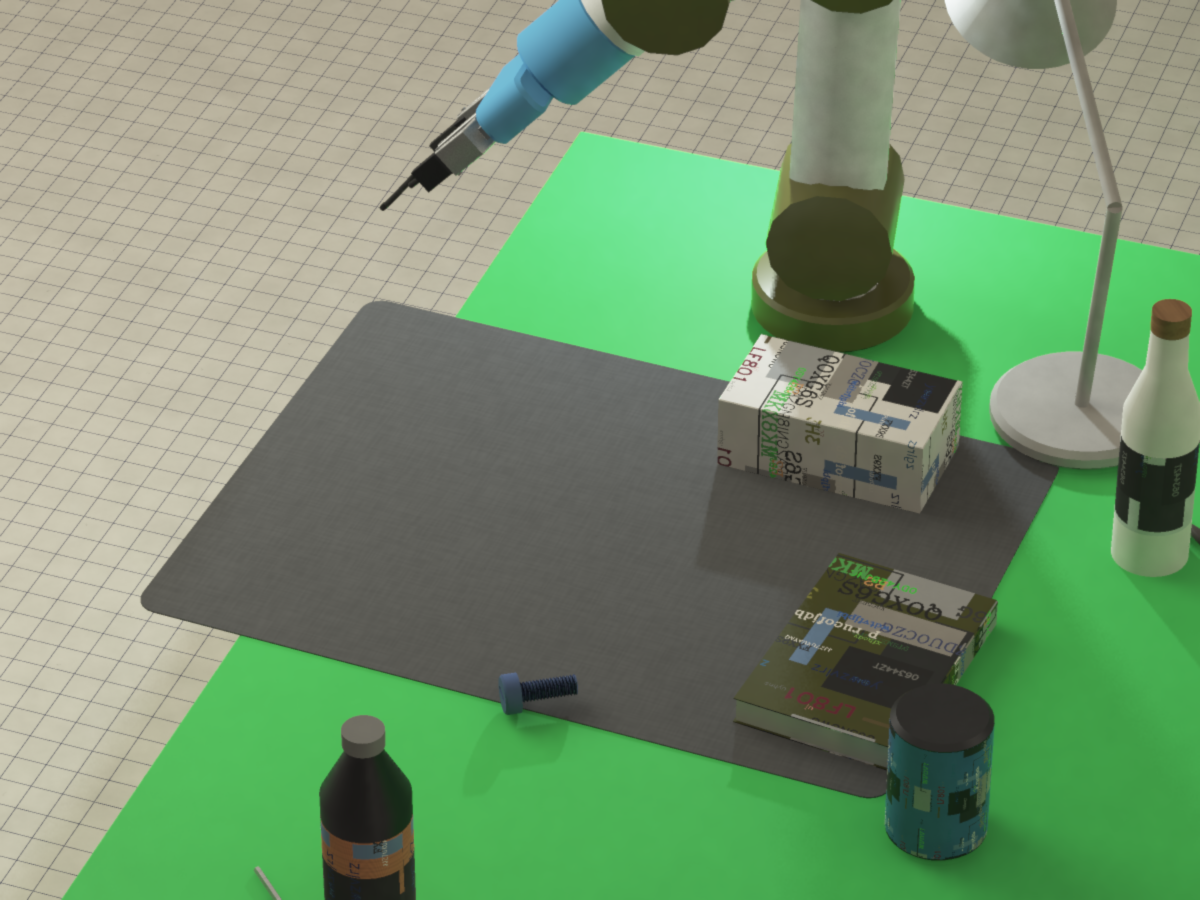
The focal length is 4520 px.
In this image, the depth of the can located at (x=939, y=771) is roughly 3.18 metres.
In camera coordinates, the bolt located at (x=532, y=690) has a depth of 3.36 metres.
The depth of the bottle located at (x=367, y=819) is 3.07 metres.
